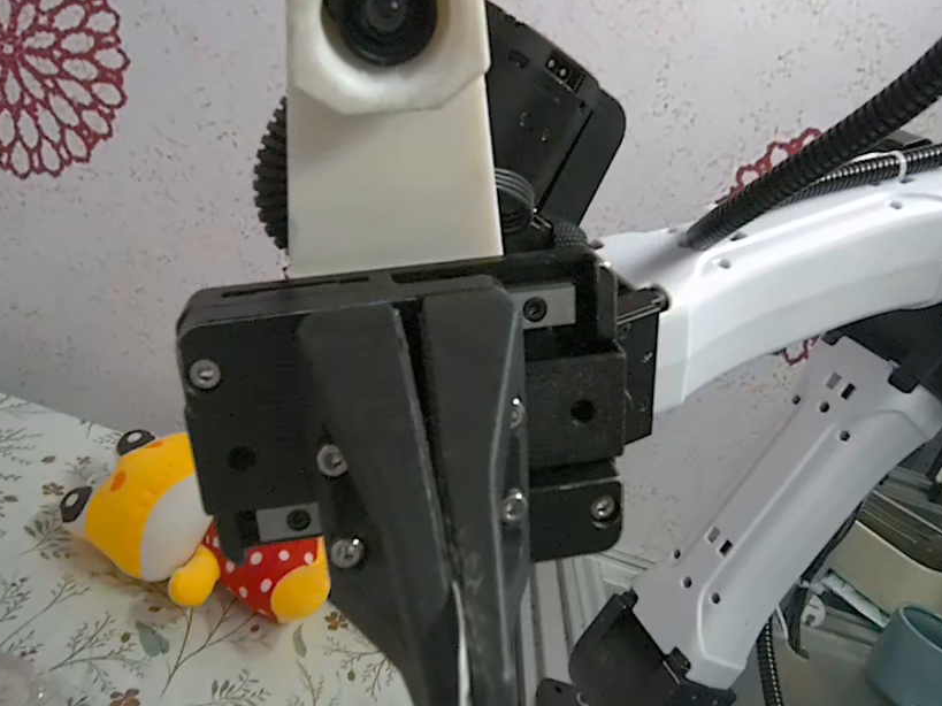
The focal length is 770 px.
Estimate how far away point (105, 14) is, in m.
0.640
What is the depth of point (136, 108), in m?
0.665
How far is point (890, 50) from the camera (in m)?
0.623
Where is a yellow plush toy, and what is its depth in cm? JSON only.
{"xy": [146, 522], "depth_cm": 52.4}
